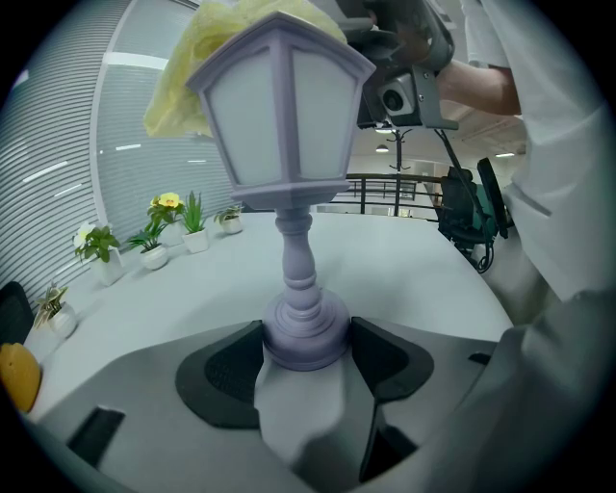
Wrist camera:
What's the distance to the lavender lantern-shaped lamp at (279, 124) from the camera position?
0.03 metres.
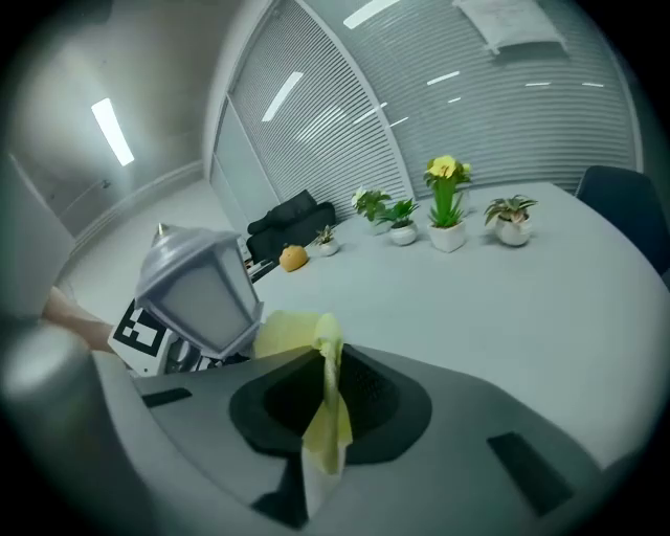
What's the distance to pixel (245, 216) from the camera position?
2.22 metres.
